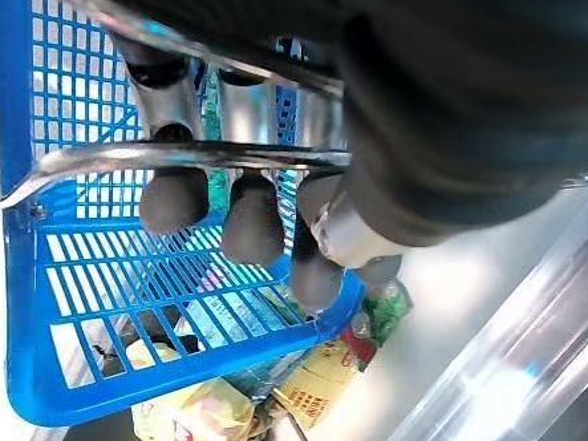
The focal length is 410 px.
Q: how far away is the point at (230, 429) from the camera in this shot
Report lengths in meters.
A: ~0.522 meters
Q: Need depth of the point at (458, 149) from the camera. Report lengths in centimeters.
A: ~6.3 centimeters
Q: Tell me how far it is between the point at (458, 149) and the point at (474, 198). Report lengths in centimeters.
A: ~1.2 centimeters
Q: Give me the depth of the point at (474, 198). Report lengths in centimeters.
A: ~7.2 centimeters
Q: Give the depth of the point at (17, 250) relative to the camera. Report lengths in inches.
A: ~8.4 inches
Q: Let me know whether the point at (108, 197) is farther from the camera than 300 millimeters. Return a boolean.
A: True
